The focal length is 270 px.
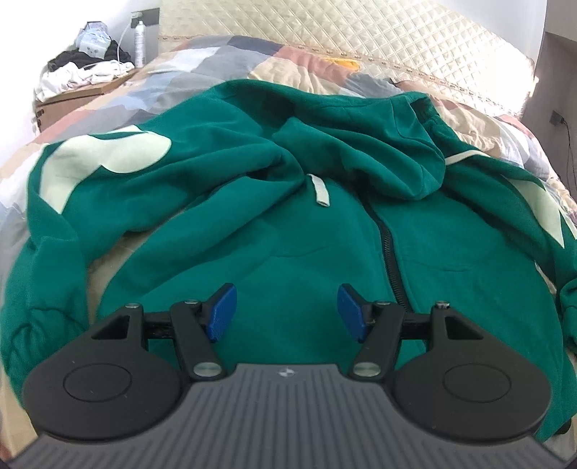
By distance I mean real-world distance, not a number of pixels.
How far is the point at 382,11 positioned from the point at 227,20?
2.264ft

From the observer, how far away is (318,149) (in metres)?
0.348

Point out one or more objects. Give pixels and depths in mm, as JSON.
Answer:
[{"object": "green hoodie", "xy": [288, 224], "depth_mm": 298}]

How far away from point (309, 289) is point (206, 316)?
147 mm

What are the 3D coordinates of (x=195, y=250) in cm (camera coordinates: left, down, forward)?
(8.9, 2.3, 25.0)

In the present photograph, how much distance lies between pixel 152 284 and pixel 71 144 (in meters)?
0.191

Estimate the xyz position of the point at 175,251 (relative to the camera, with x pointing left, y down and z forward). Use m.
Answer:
(0.106, 0.023, 0.239)

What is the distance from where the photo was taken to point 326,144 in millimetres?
342

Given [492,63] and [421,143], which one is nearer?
[421,143]

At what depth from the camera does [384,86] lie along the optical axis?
706 mm

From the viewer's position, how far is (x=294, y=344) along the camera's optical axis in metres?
0.199

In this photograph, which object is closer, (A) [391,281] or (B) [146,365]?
(B) [146,365]

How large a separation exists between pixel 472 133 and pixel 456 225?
2.060ft

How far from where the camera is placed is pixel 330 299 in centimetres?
22.9

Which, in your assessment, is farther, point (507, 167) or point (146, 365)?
point (507, 167)

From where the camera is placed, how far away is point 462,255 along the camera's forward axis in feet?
0.983

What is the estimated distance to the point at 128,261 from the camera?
218 mm

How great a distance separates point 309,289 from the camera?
0.779 ft
